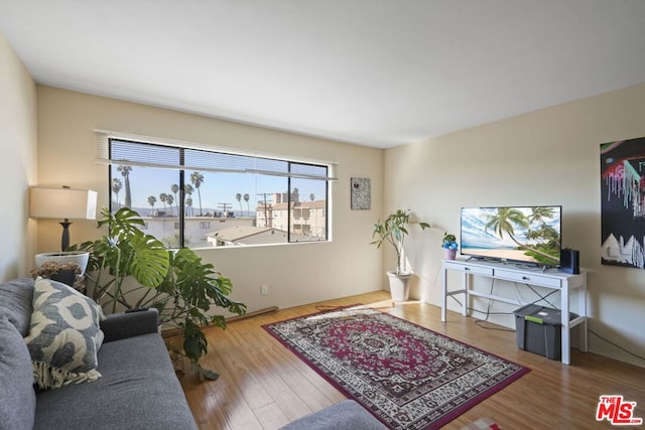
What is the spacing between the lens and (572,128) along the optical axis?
112 inches

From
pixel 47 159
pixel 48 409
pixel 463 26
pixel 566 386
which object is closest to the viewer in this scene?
pixel 48 409

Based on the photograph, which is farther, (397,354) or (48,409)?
(397,354)

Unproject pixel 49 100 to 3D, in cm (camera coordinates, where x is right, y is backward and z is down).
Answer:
(-234, -254, -98)

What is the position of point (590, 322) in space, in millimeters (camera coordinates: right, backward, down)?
(2443, -2707, 984)

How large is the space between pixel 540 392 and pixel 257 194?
324 centimetres

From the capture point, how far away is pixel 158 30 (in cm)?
179

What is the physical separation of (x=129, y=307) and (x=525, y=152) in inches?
161

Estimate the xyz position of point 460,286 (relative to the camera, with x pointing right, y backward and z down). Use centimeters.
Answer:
(174, -375, 90)

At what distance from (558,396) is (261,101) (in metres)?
3.30

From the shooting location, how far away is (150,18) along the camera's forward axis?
1683 mm

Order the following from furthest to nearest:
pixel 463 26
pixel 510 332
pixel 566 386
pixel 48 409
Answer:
pixel 510 332
pixel 566 386
pixel 463 26
pixel 48 409

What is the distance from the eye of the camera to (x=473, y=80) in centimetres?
240

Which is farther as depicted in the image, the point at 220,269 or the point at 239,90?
the point at 220,269

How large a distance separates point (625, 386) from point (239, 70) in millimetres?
3663

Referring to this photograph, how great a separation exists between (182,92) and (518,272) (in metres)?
3.50

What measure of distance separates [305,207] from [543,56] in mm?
2959

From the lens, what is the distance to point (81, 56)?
209cm

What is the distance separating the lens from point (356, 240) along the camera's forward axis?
4.58 m

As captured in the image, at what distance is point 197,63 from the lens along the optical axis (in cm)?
218

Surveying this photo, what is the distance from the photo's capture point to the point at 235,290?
349cm

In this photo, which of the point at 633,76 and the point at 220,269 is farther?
the point at 220,269

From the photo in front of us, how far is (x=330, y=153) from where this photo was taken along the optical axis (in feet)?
14.1
